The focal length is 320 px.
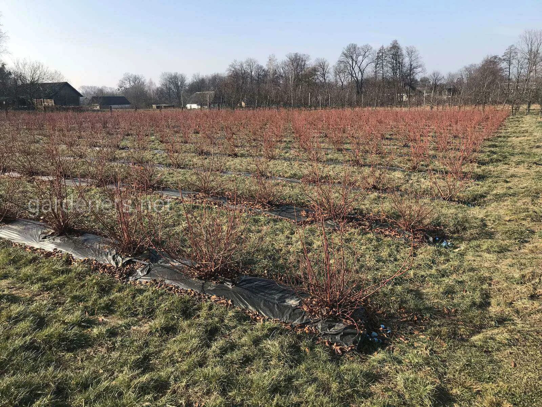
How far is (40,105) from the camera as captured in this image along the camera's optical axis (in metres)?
32.6

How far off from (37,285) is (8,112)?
2793 centimetres

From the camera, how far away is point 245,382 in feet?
6.79

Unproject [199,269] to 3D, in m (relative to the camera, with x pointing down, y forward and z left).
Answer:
(0.65, 3.11, 0.70)

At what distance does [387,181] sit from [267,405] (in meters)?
5.49

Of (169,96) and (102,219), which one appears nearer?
(102,219)

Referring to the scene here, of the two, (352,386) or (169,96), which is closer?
(352,386)

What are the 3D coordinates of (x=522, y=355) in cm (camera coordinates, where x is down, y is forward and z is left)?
(109, 228, -182)

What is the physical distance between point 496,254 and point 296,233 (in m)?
2.39

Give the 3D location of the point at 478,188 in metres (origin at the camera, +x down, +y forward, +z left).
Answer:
(-0.30, 6.20, -4.08)

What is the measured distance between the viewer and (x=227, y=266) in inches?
126

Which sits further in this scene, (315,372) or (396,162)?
(396,162)

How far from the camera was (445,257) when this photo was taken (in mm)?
3744

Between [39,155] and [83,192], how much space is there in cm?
347

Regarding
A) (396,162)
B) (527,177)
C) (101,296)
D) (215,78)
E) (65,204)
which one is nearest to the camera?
(101,296)

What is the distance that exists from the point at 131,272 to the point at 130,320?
2.62 ft

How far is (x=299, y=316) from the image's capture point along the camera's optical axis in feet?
8.66

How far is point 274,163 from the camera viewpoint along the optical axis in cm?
841

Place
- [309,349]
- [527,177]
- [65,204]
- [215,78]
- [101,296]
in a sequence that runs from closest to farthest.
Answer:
[309,349]
[101,296]
[65,204]
[527,177]
[215,78]

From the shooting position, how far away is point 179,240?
3.95m

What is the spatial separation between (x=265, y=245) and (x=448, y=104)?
29134 millimetres

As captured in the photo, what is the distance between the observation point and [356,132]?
39.2ft

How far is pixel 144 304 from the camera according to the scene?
2.85 metres
